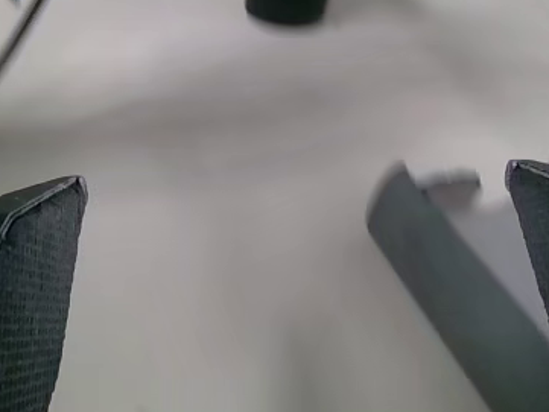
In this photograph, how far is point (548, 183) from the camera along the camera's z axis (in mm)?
93

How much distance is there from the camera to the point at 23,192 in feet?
0.281

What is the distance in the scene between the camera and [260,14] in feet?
1.338

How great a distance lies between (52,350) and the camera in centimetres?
8.2

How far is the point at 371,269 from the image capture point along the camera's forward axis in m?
0.254

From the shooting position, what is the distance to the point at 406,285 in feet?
0.810

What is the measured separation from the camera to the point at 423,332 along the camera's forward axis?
0.766ft

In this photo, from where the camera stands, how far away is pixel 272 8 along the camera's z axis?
0.402m
